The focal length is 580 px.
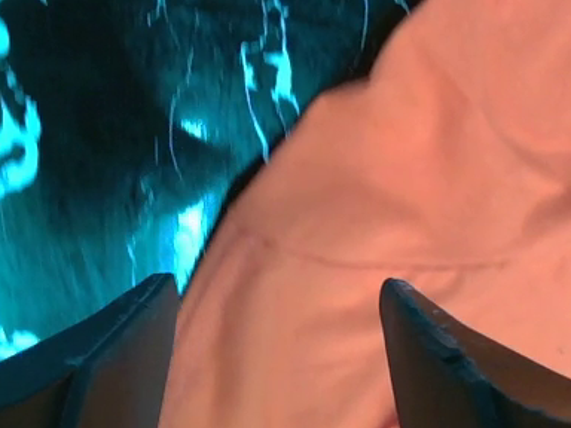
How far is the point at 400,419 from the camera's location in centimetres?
13.2

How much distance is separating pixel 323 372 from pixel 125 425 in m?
0.15

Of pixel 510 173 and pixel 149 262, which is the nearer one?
pixel 149 262

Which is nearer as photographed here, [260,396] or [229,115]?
[229,115]

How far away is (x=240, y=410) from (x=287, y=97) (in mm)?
123

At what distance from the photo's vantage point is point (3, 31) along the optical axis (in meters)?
0.17

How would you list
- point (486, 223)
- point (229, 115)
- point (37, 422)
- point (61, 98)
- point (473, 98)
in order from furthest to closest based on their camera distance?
point (486, 223)
point (473, 98)
point (229, 115)
point (61, 98)
point (37, 422)

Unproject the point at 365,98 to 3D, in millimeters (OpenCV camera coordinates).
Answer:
(29, -42, 212)

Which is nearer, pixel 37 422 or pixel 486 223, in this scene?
pixel 37 422

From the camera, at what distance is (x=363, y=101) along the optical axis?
0.21 metres

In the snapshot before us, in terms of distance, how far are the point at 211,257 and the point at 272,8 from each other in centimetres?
8.9

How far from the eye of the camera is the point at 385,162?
225mm

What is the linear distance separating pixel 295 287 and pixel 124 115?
0.09 meters

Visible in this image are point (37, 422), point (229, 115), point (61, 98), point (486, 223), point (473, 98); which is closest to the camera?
point (37, 422)

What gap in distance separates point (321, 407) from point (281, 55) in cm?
14.8

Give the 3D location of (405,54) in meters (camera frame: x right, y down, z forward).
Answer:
(0.043, -0.058, 0.209)

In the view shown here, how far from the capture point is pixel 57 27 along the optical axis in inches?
6.82

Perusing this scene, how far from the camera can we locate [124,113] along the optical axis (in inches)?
7.39

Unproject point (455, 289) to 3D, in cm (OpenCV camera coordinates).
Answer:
(7.6, 3.4, 25.9)

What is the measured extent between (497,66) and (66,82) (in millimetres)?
164

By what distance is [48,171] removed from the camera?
184 mm

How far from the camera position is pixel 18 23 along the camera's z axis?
0.17 m

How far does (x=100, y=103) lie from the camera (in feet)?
0.60
